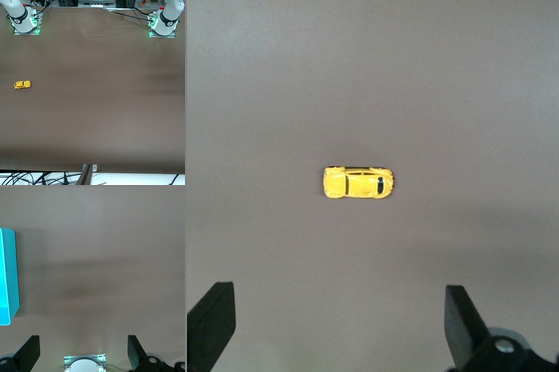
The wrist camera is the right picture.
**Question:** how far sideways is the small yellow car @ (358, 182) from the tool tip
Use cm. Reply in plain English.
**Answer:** Roughly 0.2 cm right for the small yellow car @ (358, 182).

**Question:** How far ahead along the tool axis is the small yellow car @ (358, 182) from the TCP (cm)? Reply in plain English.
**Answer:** Looks like 36.5 cm.

